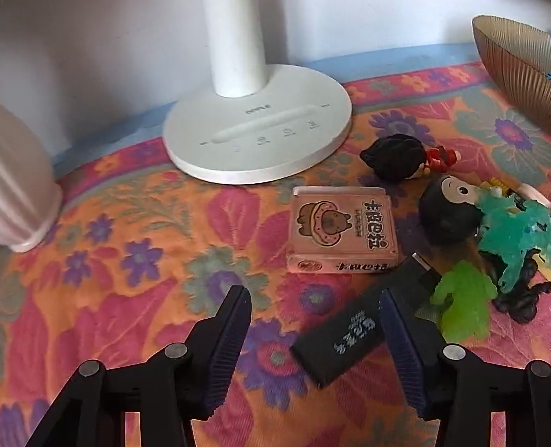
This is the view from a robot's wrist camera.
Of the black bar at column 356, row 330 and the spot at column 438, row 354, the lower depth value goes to the spot at column 438, row 354.
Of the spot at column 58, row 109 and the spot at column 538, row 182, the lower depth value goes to the spot at column 538, row 182.
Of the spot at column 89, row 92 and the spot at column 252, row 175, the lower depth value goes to the spot at column 252, row 175.
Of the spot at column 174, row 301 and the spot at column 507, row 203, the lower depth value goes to the spot at column 507, row 203.
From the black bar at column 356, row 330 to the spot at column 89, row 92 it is 0.33 m.
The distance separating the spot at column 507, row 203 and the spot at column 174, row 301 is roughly 0.18 m.
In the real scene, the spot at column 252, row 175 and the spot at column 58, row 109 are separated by 0.25 m, point to point.
